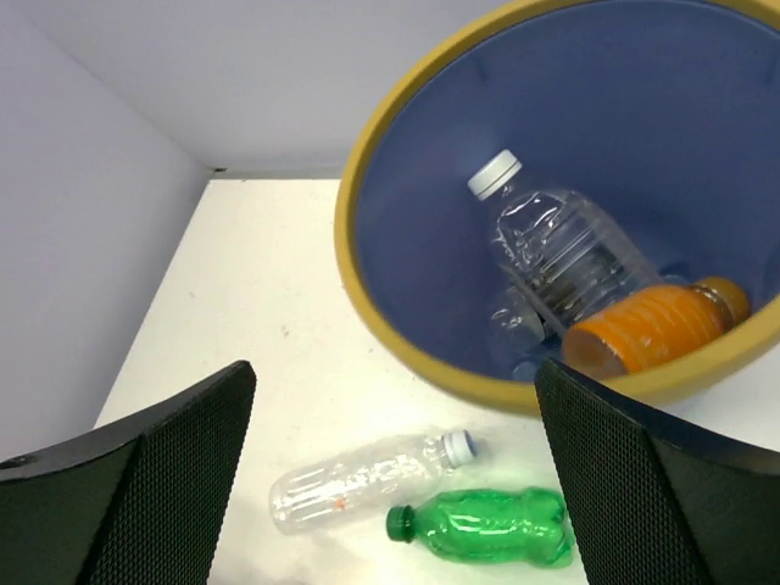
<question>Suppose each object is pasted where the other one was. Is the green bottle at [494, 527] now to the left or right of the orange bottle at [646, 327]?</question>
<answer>Right.</answer>
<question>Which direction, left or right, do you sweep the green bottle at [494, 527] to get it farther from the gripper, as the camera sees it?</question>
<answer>Right.</answer>
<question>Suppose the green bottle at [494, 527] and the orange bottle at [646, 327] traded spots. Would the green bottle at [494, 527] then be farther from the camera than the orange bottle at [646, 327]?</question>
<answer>No.</answer>
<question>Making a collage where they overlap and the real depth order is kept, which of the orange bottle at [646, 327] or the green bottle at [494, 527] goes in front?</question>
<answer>The orange bottle.</answer>
